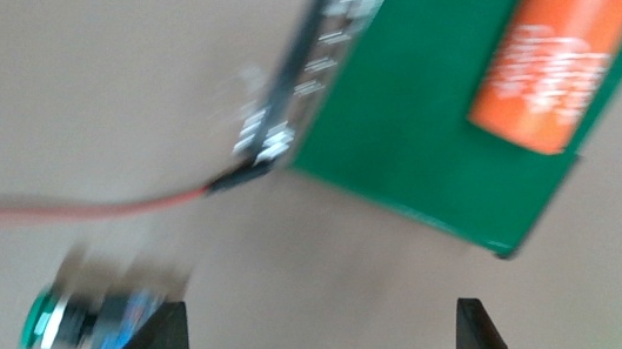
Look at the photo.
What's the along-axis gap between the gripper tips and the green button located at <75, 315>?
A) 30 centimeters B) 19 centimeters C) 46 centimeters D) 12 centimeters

D)

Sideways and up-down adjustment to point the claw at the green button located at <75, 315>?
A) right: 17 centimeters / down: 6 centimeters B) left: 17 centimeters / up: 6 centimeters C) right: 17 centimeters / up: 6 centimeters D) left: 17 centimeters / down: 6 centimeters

D)

